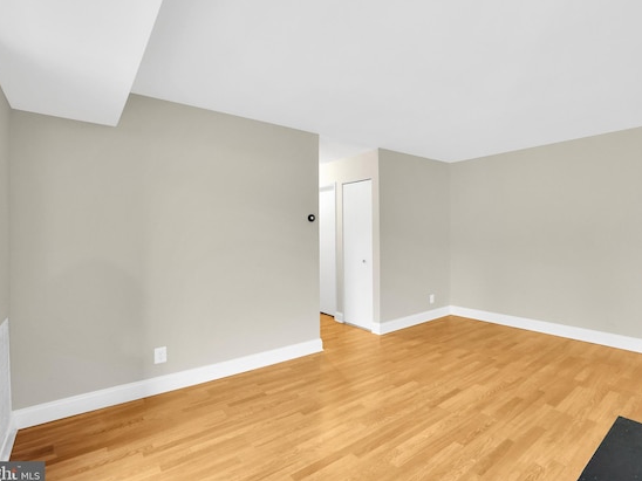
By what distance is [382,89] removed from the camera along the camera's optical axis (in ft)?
8.52

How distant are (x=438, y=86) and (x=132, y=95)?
236 centimetres

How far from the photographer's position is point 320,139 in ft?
12.9

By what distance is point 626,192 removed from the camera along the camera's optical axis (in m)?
3.47

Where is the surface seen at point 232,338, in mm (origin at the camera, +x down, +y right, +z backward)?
(895, -797, -3125)

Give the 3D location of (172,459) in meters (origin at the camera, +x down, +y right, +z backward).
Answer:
(1.25, -0.84, -1.98)

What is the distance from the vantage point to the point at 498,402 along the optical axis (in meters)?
2.47

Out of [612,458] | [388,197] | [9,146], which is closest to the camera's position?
[612,458]

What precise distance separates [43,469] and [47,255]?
132 cm

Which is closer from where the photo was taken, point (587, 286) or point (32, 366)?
point (32, 366)

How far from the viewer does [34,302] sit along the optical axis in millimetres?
2391

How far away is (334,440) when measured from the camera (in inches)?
82.5

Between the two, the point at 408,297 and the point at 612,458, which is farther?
the point at 408,297

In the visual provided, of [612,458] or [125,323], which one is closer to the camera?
[612,458]

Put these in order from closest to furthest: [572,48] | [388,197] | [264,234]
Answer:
[572,48] < [264,234] < [388,197]

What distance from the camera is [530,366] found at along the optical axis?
310 centimetres

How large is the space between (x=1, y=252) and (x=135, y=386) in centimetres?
130

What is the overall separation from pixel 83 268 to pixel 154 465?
1.44 m

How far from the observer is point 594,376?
2856 mm

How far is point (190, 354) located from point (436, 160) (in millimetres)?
4128

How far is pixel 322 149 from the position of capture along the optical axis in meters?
4.32

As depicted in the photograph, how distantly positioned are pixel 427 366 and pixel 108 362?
105 inches

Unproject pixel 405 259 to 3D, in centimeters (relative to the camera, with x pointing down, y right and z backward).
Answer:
(25, 117, -454)
